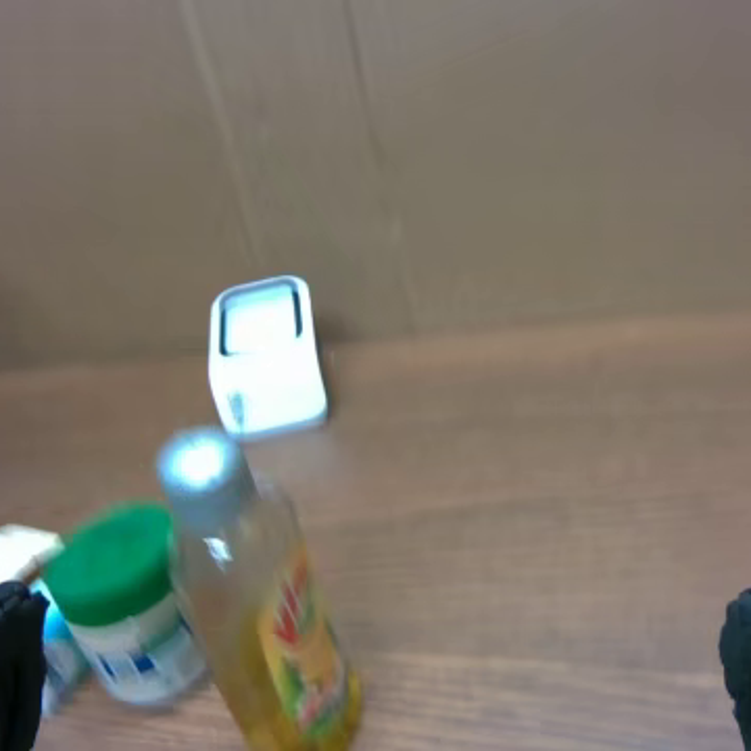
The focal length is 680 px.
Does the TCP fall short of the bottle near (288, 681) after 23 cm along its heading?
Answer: No.
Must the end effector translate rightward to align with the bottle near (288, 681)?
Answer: No.
